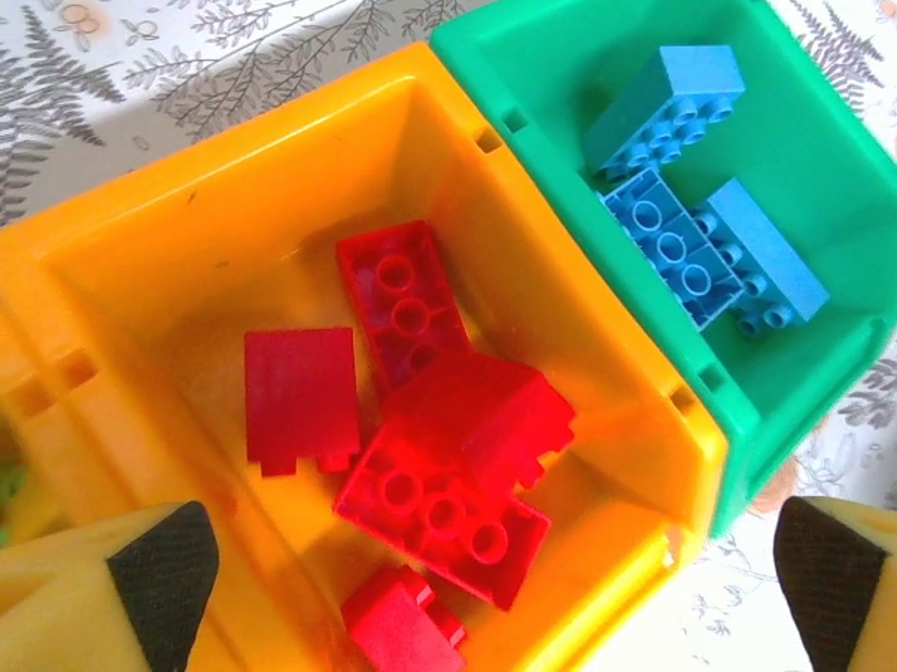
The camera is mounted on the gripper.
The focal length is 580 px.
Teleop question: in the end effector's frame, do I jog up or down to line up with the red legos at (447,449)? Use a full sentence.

To aim directly at the red legos at (447,449), the end effector must shift, in its own frame, down.

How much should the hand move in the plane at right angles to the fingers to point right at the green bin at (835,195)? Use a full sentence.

Before approaching the green bin at (835,195), the arm must first move 12.9 centimeters to the right and 1.9 centimeters up.

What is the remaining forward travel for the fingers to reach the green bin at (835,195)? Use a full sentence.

Along the gripper's pointing direction, the green bin at (835,195) lies ahead of the fingertips by 14.2 centimeters.

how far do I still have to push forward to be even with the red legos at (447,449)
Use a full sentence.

The axial distance from the jaws to the red legos at (447,449) is 7.3 centimeters.

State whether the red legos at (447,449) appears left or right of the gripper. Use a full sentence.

The lateral correction needed for the red legos at (447,449) is to the left.

